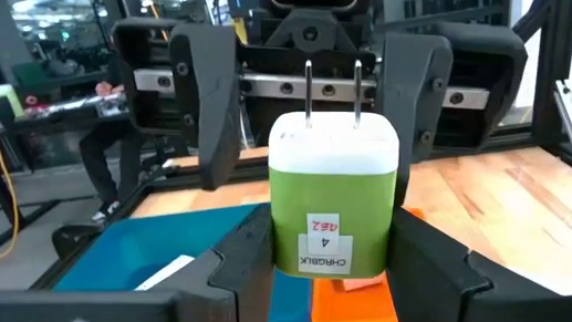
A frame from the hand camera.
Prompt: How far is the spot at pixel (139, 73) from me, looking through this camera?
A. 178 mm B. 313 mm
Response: A.

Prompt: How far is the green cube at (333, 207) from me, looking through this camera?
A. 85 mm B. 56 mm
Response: A.

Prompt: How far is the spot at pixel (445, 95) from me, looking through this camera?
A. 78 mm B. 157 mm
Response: B.

